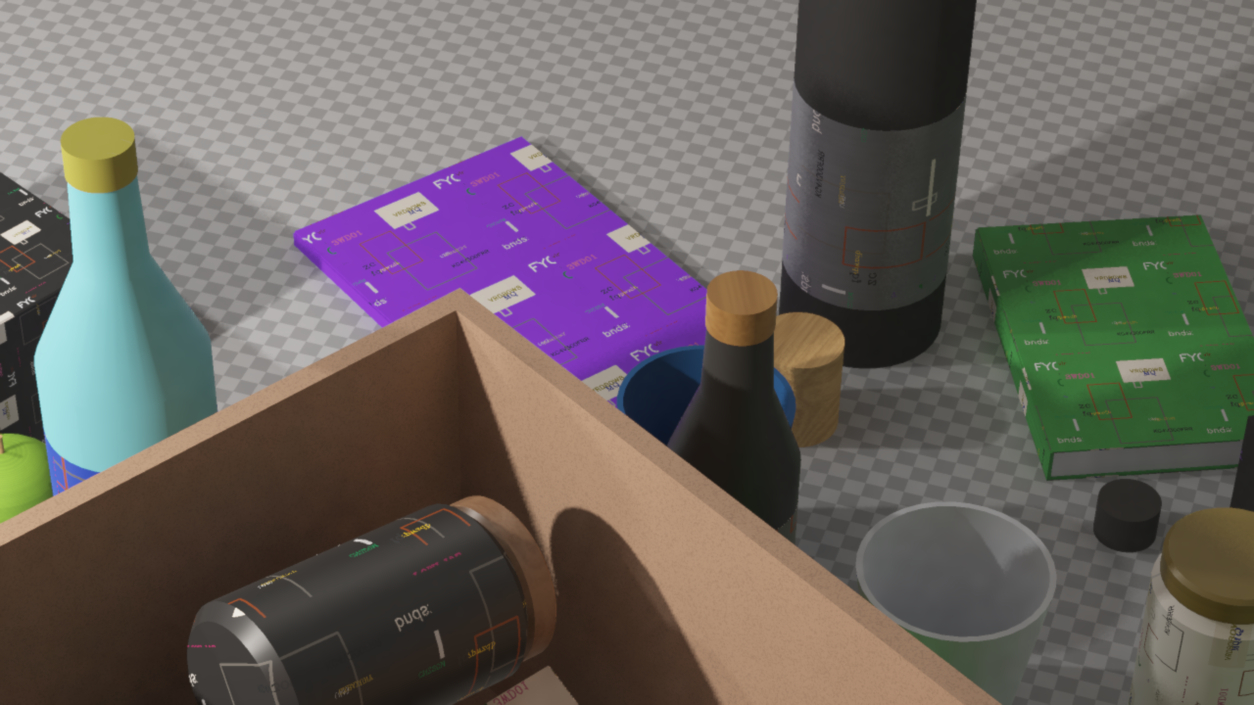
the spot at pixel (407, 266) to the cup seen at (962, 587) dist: 0.39 meters.
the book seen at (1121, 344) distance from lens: 1.56 meters.
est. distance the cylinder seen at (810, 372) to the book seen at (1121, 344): 0.18 meters.
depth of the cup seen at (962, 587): 1.39 meters.
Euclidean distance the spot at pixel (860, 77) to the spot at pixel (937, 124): 0.05 meters.
